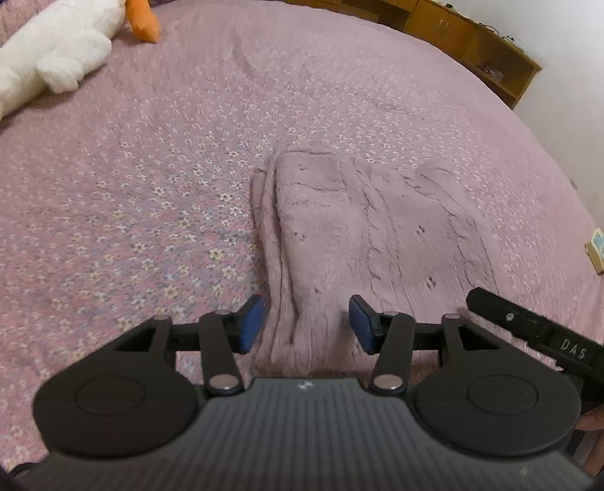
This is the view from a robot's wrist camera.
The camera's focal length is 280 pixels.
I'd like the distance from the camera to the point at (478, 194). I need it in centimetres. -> 41.1
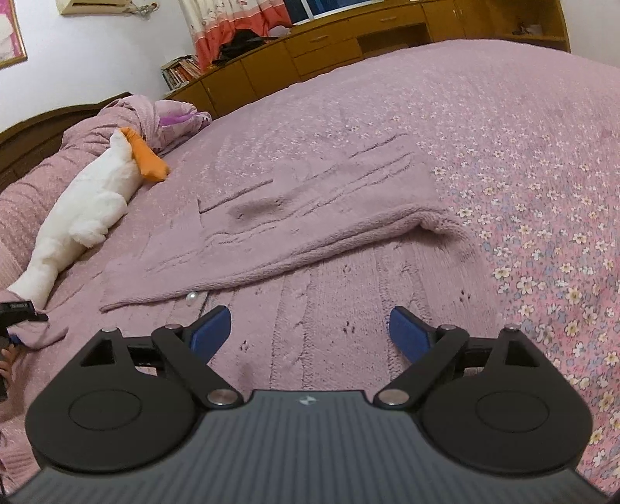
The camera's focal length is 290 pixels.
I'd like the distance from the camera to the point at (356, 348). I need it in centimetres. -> 15.1
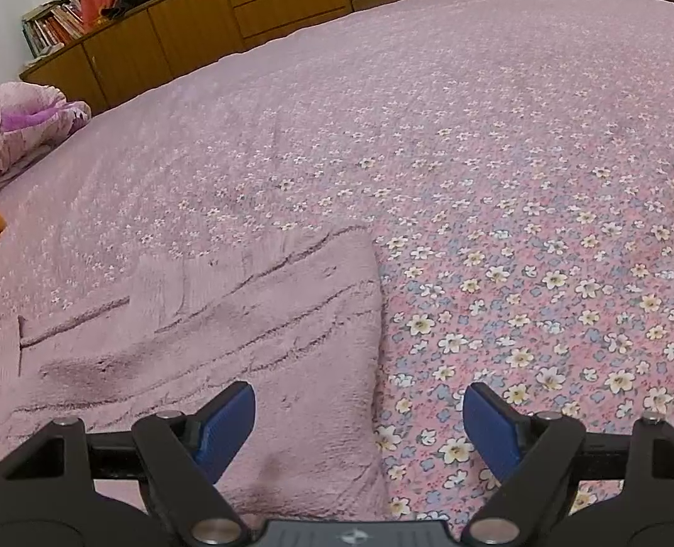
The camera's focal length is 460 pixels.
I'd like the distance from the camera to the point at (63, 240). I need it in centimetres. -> 49.2
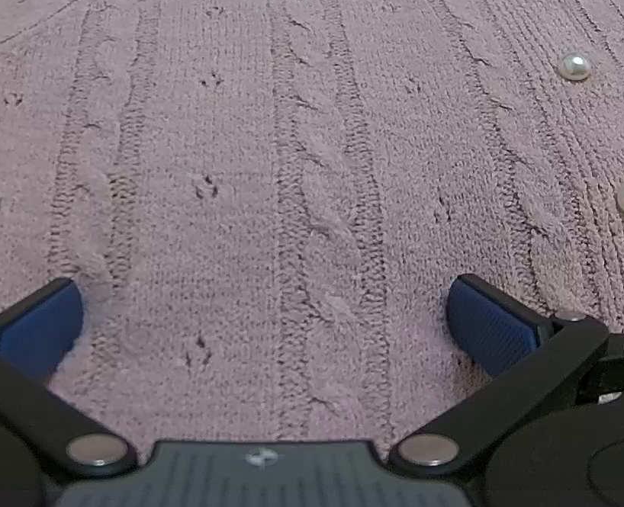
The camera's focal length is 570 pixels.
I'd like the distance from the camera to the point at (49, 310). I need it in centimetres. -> 11.6
